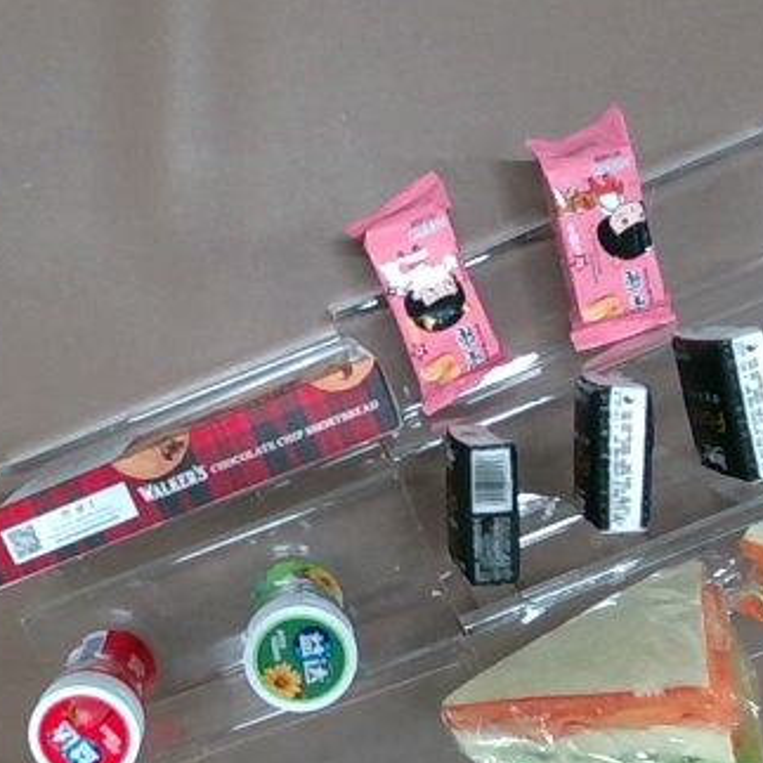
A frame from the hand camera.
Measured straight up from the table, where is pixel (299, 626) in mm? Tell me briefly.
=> Measured up from the table, pixel (299, 626) is at 164 millimeters.
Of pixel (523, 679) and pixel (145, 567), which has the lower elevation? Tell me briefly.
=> Of pixel (523, 679) and pixel (145, 567), pixel (145, 567) is lower.
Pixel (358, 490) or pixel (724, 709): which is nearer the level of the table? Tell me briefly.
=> The one that's lower is pixel (358, 490).
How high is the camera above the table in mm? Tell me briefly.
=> The lens's height over the table is 582 millimeters.
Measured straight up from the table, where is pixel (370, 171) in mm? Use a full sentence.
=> Relative to the table, the height of pixel (370, 171) is 0 millimeters.
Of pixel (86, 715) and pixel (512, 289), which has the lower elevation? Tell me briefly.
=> The one that's lower is pixel (512, 289).
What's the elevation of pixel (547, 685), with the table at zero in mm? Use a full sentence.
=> Relative to the table, the height of pixel (547, 685) is 189 millimeters.
